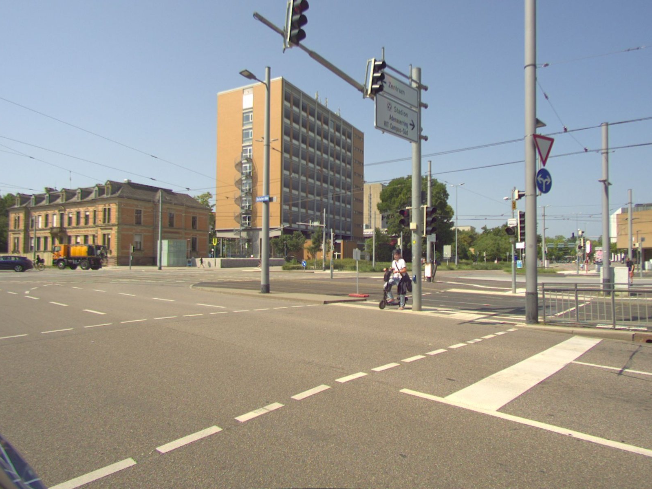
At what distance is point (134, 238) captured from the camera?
223 feet

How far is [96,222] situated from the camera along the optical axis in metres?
67.5

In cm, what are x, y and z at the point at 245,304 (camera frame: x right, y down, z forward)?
(-251, 182, 1265)

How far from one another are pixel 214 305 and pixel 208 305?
0.46m

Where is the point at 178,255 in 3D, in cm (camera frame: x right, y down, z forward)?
(-2344, 172, 6451)

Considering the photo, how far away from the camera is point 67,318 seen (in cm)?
919

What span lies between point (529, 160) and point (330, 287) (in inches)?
558

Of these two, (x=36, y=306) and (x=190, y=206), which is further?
(x=190, y=206)

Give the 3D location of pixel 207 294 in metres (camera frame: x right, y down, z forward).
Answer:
(-4.95, 2.03, 16.88)

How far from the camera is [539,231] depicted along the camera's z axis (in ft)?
31.5

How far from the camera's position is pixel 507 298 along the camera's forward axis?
1679cm

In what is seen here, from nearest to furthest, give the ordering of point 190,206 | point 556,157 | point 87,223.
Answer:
point 556,157, point 87,223, point 190,206

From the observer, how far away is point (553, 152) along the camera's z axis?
31.7 ft

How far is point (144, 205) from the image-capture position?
2730 inches

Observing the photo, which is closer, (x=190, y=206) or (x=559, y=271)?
(x=559, y=271)

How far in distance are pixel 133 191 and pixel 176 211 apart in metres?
8.03

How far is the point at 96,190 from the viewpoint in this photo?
69.1 metres

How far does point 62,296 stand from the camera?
603 inches

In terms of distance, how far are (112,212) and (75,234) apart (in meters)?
12.0

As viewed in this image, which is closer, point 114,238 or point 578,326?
point 578,326

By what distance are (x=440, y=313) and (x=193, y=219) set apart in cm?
7428

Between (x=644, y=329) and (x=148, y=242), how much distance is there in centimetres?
7192

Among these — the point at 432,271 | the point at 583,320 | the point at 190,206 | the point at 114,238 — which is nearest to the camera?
the point at 583,320
